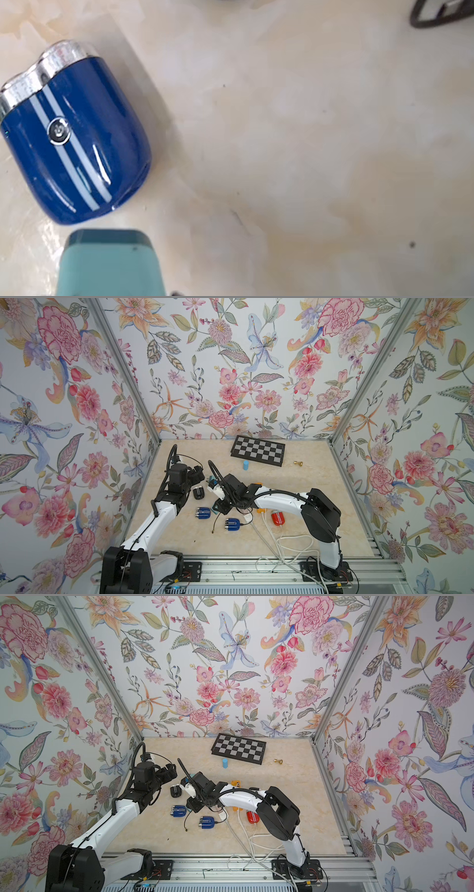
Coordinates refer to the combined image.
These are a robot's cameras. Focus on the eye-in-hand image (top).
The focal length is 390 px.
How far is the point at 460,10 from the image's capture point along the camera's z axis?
0.176 m

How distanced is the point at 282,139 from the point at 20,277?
0.440 ft

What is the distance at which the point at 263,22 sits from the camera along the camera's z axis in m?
0.182

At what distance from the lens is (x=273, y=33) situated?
181 mm

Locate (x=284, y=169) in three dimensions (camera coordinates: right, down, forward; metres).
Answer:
(0.017, 0.007, 0.176)

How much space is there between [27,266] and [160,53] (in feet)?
0.377

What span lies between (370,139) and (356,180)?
0.053 ft

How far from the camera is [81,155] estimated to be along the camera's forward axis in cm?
14.6

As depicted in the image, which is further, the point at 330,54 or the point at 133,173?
the point at 330,54

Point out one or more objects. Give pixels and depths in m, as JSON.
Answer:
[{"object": "blue shaver", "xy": [74, 139], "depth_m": 0.145}]

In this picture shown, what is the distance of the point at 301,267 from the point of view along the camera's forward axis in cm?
17.2

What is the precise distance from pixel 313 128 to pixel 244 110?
0.028 metres

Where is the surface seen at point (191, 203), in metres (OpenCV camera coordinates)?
(-0.021, 0.022, 0.174)

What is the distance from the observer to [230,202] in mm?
174

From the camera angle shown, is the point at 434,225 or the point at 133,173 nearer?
the point at 133,173

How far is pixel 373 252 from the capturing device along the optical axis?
17.3 cm

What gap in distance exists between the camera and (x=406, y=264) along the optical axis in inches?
6.81
